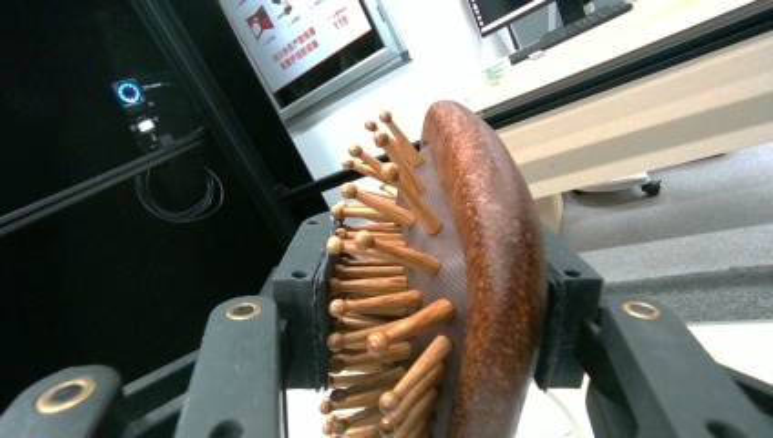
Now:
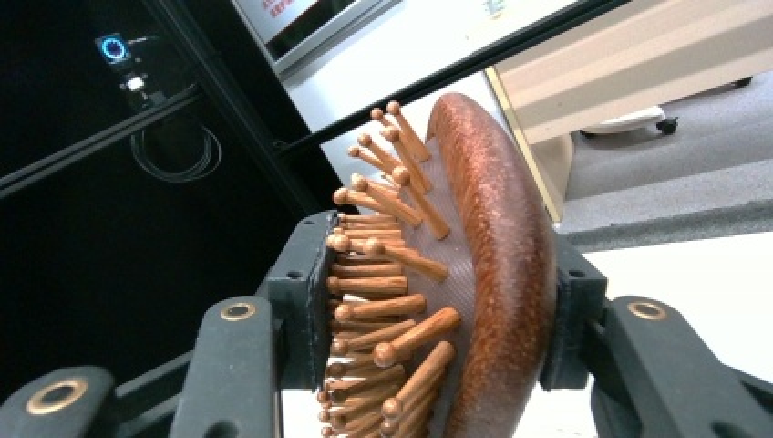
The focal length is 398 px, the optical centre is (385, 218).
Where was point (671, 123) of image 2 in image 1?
[655, 186]
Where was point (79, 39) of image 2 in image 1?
[94, 80]
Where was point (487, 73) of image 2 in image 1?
hidden
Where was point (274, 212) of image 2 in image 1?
[270, 255]
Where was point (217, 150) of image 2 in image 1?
[220, 192]
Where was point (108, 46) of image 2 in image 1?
[124, 90]
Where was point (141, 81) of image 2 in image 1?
[152, 123]
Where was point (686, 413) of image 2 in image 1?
on the gripper
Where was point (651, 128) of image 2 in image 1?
[637, 189]
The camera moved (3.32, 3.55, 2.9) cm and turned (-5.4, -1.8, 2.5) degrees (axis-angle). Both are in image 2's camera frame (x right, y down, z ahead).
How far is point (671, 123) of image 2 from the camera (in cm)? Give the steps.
In image 1: (655, 186)
Lens distortion: small
With the camera's turn undone = (655, 186) rotated by (5.4, 1.8, -2.5) degrees = (675, 134)
Disparity in y = 134 - 123 = 11 px
Pixels from centre = 134 - 218 = -84 px
Depth = (focal length · move down - pixels from centre · move ahead) / disparity = (398 · 3.55 - (-84) · 2.9) / 11 = (1412.9 - (-243.6)) / 11 = 1656.5 / 11 = 150.6 cm
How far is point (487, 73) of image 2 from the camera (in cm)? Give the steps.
In image 1: hidden, so can't triangulate
Estimated depth ≈ 121.7 cm
